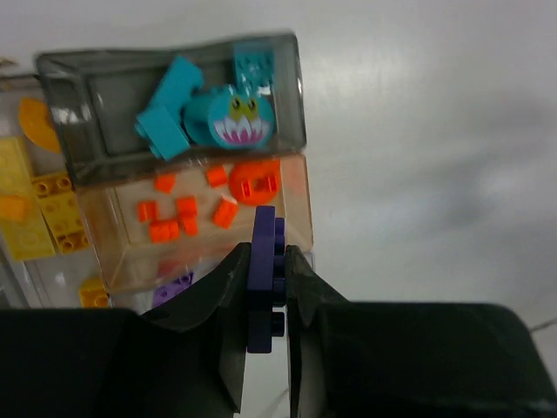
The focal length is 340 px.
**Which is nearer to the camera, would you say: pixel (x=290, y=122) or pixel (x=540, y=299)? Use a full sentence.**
When pixel (x=290, y=122) and pixel (x=540, y=299) are compared by distance to the camera, the closer is pixel (x=290, y=122).

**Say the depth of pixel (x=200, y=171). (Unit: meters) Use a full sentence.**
The distance from the camera to pixel (x=200, y=171) is 0.296 m.

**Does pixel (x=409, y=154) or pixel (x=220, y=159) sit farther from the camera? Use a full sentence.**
Of pixel (x=409, y=154) and pixel (x=220, y=159), the one with the larger depth is pixel (x=409, y=154).

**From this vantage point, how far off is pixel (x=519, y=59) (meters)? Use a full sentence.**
The camera is separated from pixel (x=519, y=59) by 0.344 m.

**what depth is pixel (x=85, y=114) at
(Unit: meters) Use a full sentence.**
Looking through the camera, pixel (x=85, y=114) is about 0.259 m away.

